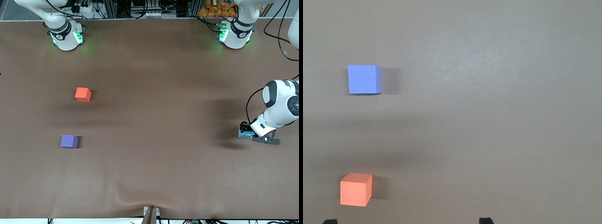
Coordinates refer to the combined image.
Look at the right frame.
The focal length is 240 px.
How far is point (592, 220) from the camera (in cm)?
62.8
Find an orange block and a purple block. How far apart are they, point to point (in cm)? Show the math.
Orange block: at (356, 189), depth ≈ 56.4 cm
Purple block: at (362, 79), depth ≈ 50.9 cm
Offset in the image plane ≈ 25.0 cm
Depth offset = 56.4 - 50.9 = 5.5 cm
Straight-line distance = √(offset in the image plane² + depth offset²) = √(25.0² + 5.5²) = 25.6 cm
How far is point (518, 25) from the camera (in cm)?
53.2
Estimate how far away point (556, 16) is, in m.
0.526
